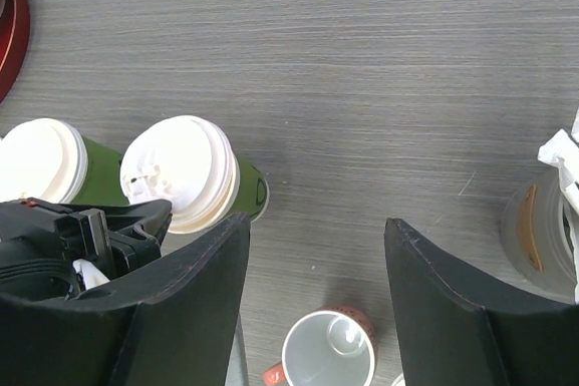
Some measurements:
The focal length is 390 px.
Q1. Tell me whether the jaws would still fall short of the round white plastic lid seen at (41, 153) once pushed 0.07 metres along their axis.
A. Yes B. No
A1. A.

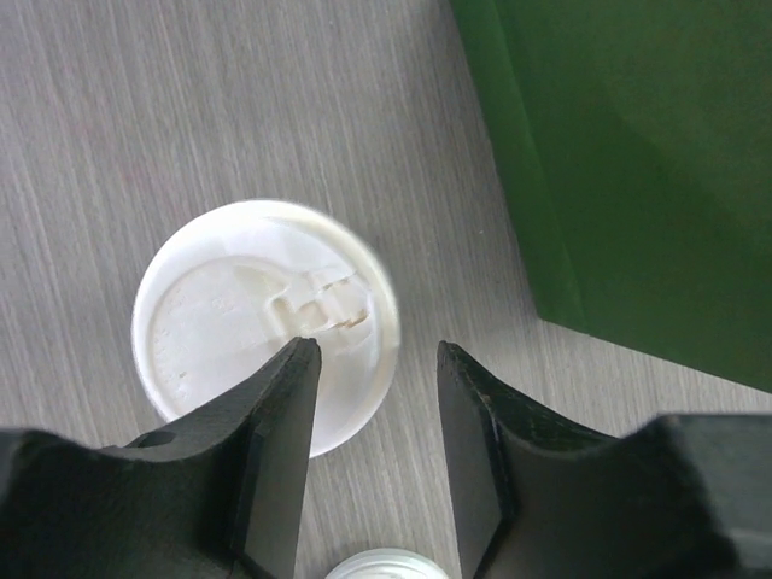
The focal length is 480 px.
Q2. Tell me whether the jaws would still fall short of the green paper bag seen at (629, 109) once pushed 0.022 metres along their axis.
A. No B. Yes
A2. B.

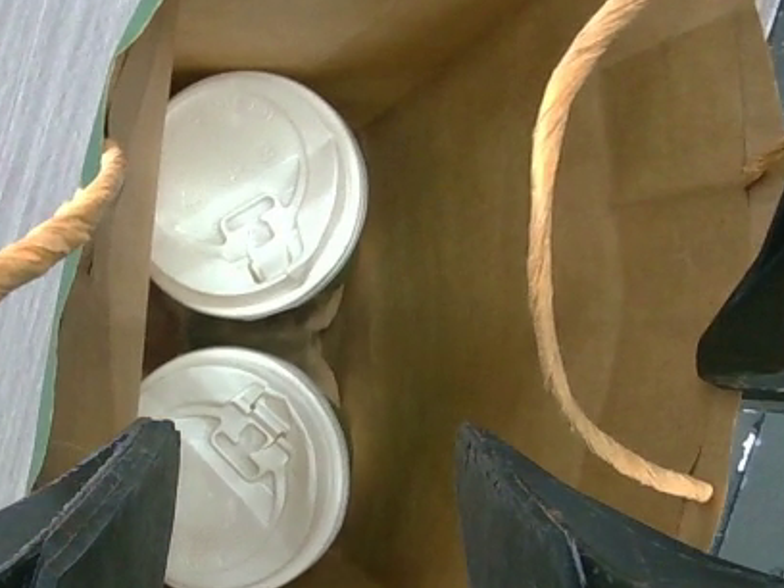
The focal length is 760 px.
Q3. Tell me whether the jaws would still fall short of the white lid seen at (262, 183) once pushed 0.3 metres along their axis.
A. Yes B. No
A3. B.

